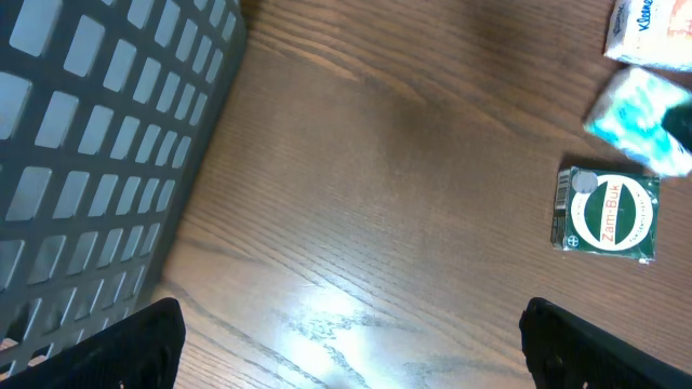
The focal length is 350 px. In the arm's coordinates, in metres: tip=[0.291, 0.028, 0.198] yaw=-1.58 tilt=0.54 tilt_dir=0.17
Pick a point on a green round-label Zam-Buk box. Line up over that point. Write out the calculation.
Green round-label Zam-Buk box: pixel (607, 200)
Where the gripper would land: (372, 253)
Gap right in the picture ≈ 0.175 m
Gap up in the picture ≈ 0.044 m
Picture right, in the arm's axes = (cos(yaw), sin(yaw)) = (cos(-1.58), sin(-1.58)) = (-0.009, -1.000)
Picture up, in the arm's axes = (-sin(yaw), cos(yaw)) = (1.000, -0.009)
Move = gap right × picture right + gap up × picture up = 0.175 × (-0.009, -1.000) + 0.044 × (1.000, -0.009) = (0.042, -0.175) m
New position = tip + move = (0.291, 0.028) + (0.042, -0.175) = (0.333, -0.147) m
Distance to move = √(0.042² + (-0.175)²) = 0.180 m
Already lined up (within 0.02 m)? 0.180 ≥ 0.02, so no
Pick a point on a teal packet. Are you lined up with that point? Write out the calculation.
Teal packet: pixel (640, 117)
Where the gripper would land: (372, 253)
Gap right in the picture ≈ 0.198 m
Gap up in the picture ≈ 0.105 m
Picture right, in the arm's axes = (cos(yaw), sin(yaw)) = (cos(-1.58), sin(-1.58)) = (-0.009, -1.000)
Picture up, in the arm's axes = (-sin(yaw), cos(yaw)) = (1.000, -0.009)
Move = gap right × picture right + gap up × picture up = 0.198 × (-0.009, -1.000) + 0.105 × (1.000, -0.009) = (0.103, -0.199) m
New position = tip + move = (0.291, 0.028) + (0.103, -0.199) = (0.394, -0.171) m
Distance to move = √(0.103² + (-0.199)²) = 0.224 m
Lined up (within 0.02 m)? 0.224 ≥ 0.02, so no
